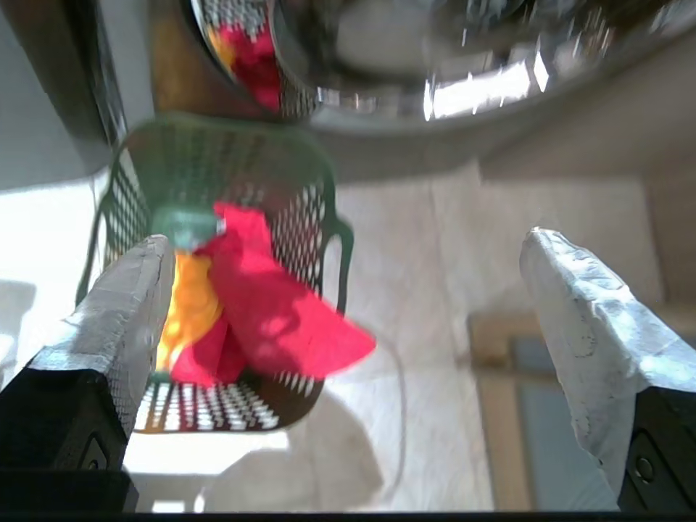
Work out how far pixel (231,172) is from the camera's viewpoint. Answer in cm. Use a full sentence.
From where the picture was taken, pixel (231,172) is about 66.2 centimeters away.
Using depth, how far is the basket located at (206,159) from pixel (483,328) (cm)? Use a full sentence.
The basket located at (206,159) and pixel (483,328) sit about 63.8 centimeters from each other.
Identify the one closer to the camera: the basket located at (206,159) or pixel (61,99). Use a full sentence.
Between the basket located at (206,159) and pixel (61,99), the lens is nearest to pixel (61,99).
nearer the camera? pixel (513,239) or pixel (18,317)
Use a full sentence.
Of pixel (18,317) and pixel (513,239), the one nearer the lens is pixel (18,317).
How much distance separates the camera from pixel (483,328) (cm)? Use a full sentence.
Pixel (483,328) appears at a camera distance of 96.1 centimeters.
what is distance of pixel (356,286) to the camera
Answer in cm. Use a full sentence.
Seen from the camera, pixel (356,286) lies at a depth of 90.0 centimeters.
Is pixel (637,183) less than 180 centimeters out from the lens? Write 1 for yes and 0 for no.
1
